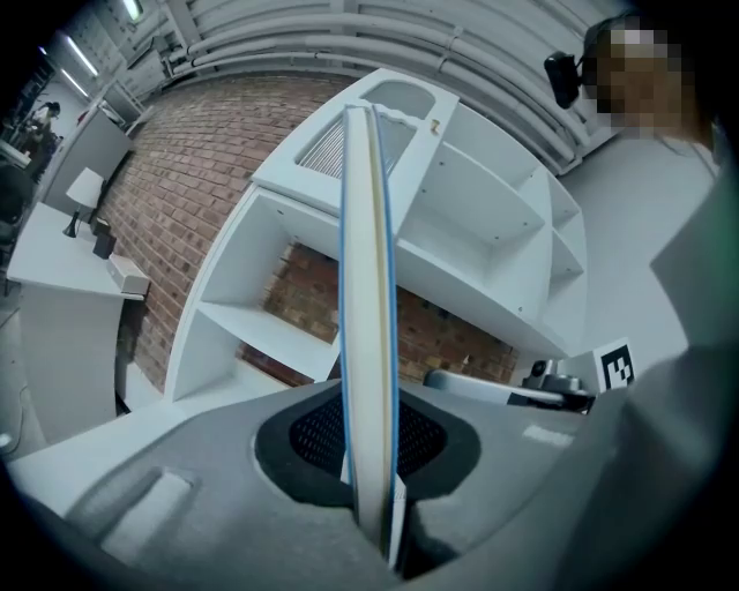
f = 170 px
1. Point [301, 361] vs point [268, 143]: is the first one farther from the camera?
No.
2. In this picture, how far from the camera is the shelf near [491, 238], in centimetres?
54.5 cm.
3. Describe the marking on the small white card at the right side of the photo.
A black-and-white square fiducial pattern
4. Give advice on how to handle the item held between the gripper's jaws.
Grip it firmly but gently by its covers so that the pages don't bend or slip out.
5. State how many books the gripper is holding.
The gripper is holding one book.
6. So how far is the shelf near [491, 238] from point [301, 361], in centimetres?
70.3 cm.
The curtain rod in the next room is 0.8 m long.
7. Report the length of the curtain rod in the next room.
The curtain rod is 0.8 m long.
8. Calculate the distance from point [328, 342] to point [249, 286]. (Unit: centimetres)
29.4 cm.
